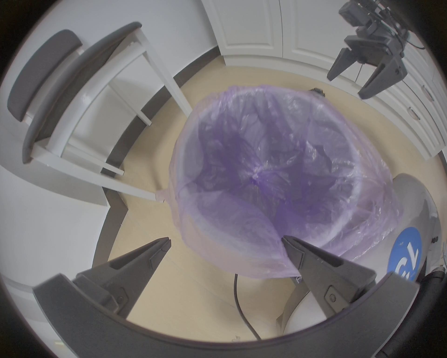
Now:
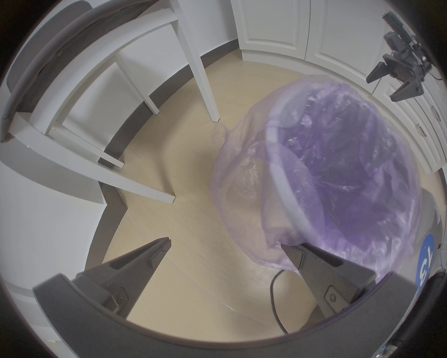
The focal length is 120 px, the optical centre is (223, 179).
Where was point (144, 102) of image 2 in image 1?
[137, 116]
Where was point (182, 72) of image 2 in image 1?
hidden
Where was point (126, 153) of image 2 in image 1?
[125, 161]
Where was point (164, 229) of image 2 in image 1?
[157, 224]
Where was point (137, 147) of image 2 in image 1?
[134, 156]
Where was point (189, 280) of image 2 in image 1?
[178, 268]
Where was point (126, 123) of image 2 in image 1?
[123, 136]
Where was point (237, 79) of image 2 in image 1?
[219, 85]
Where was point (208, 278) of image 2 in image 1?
[193, 265]
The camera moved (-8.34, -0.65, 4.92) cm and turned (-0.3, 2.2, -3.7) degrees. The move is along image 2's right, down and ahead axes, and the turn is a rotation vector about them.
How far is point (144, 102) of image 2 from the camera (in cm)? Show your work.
Match in image 1: (137, 116)
Lens distortion: too large to triangulate
Estimated depth: about 47.5 cm
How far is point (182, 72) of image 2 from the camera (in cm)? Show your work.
Match in image 1: hidden, so can't triangulate
Estimated depth: about 54.4 cm
